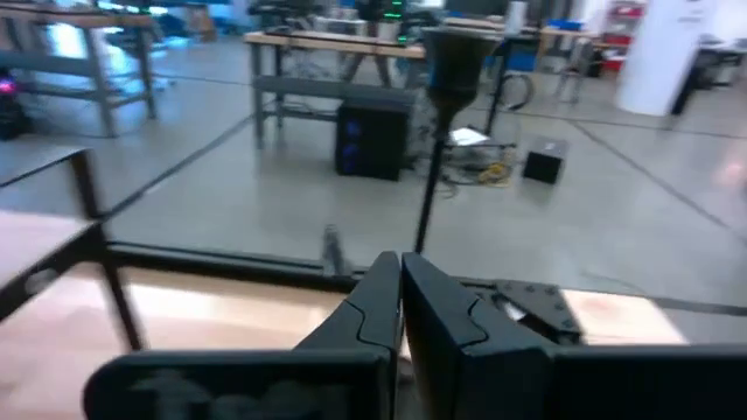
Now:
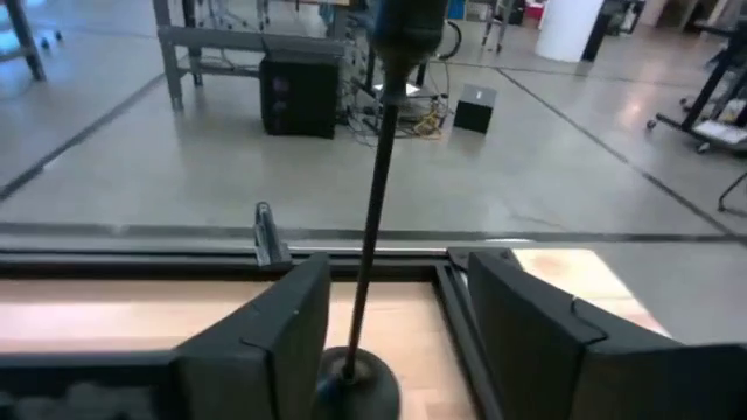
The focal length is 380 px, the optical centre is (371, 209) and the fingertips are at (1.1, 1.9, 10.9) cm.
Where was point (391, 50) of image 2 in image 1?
[441, 98]
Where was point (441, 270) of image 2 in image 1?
[487, 298]
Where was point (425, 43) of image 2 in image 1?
[465, 93]
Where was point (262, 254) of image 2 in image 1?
[328, 268]
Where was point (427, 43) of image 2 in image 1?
[467, 93]
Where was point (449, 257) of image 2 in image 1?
[496, 287]
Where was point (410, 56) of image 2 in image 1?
[455, 107]
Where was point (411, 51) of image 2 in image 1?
[456, 103]
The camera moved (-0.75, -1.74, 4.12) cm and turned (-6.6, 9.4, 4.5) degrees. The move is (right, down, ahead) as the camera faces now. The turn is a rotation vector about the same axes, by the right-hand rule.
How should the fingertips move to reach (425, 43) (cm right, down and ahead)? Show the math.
Same point in image 1: (465, 93)
Lens distortion: small
Without the rotation = (465, 93) rotated by (6.6, -9.4, -4.5) degrees = (392, 42)
Disparity in x = 392 - 425 = -33 px
Pixels from centre = 392 - 371 = 21 px
Depth = (focal length * move right - pixels from centre * move ahead) / disparity = (380 * (-0.75) - 21 * 4.12) / (-33) = (-285 - 86.52) / (-33) = -371.52 / (-33) = 11.3 cm
Right of the camera = (x - centre x) * depth / focal length = (425 - 371) * 11.3 / 380 = 1.6 cm
Down from the camera = (y - centre y) * depth / focal length = (43 - 209) * 11.3 / 380 = -4.9 cm
From the fingertips = (right, down, depth) - fingertips = (1.6, -4.9, 11.3) - (1.1, 1.9, 10.9) = (0.5, -6.8, 0.4) cm
Would closing now pinch that exact spot? no
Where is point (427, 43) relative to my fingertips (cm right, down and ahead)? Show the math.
Same point in image 1: (467, 93)
Lens distortion: small
Without the rotation = (467, 93) rotated by (6.6, -9.4, -4.5) degrees = (394, 42)
Disparity in x = 394 - 427 = -33 px
Pixels from centre = 394 - 371 = 23 px
Depth = (focal length * move right - pixels from centre * move ahead) / disparity = (380 * (-0.75) - 23 * 4.12) / (-33) = (-285 - 94.76) / (-33) = -379.76 / (-33) = 11.5 cm
Right of the camera = (x - centre x) * depth / focal length = (427 - 371) * 11.5 / 380 = 1.7 cm
Down from the camera = (y - centre y) * depth / focal length = (43 - 209) * 11.5 / 380 = -5.0 cm
From the fingertips = (right, down, depth) - fingertips = (1.7, -5.0, 11.5) - (1.1, 1.9, 10.9) = (0.6, -6.9, 0.6) cm
Would closing now pinch that exact spot? no
